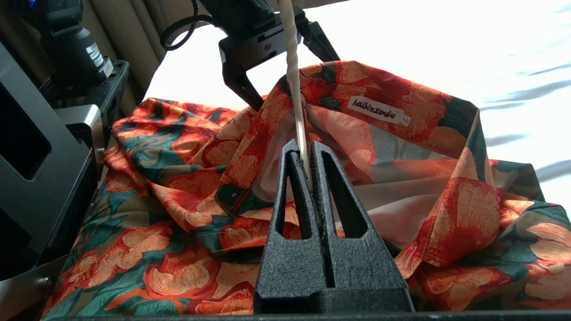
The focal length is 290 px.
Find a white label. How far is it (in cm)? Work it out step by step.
Pixel: (373, 108)
Opposite edges: (349, 100), (409, 121)
Size in the image = √((409 − 349)² + (121 − 100)²) = 64 px
Physical size ≈ 5.3 cm
Distance from the camera = focal length × physical size ÷ size in the image = 290 × 5.3 ÷ 64 = 24.0 cm
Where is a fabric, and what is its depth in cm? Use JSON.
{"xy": [163, 260], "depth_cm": 25.4}
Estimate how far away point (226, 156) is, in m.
0.33
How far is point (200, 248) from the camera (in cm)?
26.1
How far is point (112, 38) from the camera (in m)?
1.42
